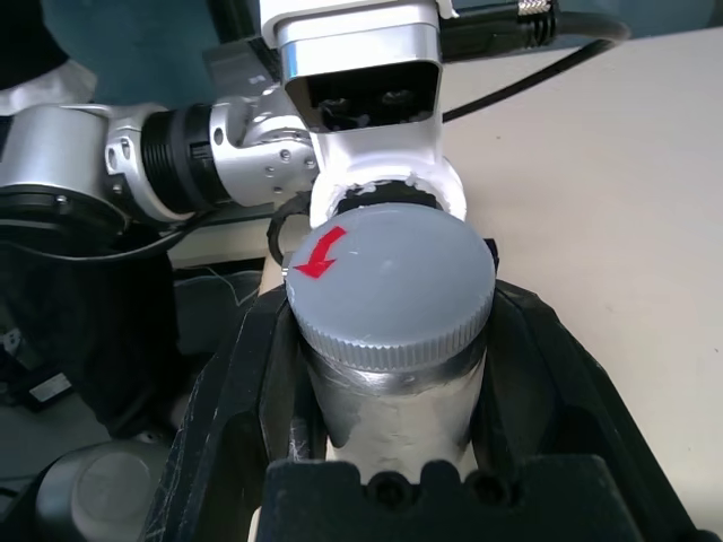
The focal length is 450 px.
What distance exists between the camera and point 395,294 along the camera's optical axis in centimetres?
10.6

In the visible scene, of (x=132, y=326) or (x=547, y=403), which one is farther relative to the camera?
(x=132, y=326)

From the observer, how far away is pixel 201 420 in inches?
3.17

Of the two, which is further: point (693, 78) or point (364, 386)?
point (693, 78)

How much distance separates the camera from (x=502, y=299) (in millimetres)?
109

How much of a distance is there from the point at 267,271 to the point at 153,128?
0.523 ft

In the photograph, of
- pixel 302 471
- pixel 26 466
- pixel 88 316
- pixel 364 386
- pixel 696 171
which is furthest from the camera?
pixel 26 466

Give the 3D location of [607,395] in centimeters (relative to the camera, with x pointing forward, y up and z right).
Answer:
(8.1, -2.3, 4.7)

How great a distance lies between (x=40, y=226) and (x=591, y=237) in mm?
372

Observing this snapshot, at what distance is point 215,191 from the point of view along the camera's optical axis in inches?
9.62

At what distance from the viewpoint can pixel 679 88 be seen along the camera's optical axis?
0.485 metres

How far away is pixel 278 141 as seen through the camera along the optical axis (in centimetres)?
22.7

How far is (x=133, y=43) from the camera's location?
975 mm

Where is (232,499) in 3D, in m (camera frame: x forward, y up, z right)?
(0.075, -0.039, -0.021)

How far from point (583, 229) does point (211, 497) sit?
1.163ft

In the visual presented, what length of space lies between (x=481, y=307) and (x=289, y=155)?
155mm

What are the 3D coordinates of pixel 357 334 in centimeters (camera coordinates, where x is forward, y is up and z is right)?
(10.0, -1.4, 0.1)

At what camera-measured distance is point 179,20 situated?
0.948m

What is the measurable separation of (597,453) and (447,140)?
44.5 centimetres

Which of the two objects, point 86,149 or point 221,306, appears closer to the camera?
point 86,149

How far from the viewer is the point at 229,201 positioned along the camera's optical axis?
0.836 ft

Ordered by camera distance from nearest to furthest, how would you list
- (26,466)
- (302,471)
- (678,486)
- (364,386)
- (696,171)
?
(302,471)
(364,386)
(678,486)
(696,171)
(26,466)

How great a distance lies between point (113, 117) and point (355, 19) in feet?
0.583
